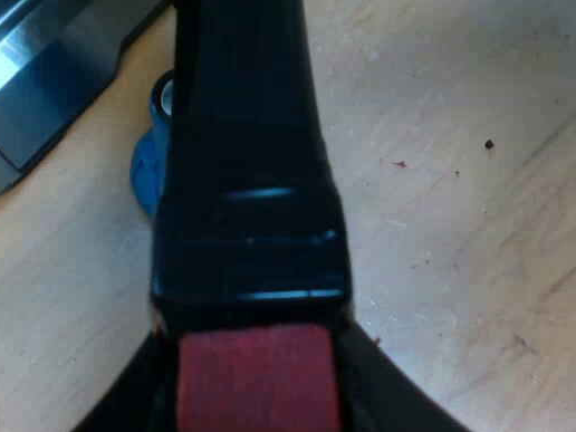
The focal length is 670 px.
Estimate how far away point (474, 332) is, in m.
0.26
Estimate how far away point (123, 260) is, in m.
0.27
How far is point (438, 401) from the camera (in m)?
0.25
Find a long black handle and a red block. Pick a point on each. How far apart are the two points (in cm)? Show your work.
Long black handle: at (247, 128), depth ≈ 9.4 cm
Red block: at (255, 419), depth ≈ 8.3 cm
Gap across the image ≈ 3.7 cm
Depth gap = 9.4 - 8.3 = 1.1 cm
Straight-line distance = sqrt(gap across the image^2 + depth gap^2) = sqrt(3.7^2 + 1.1^2) = 3.9 cm
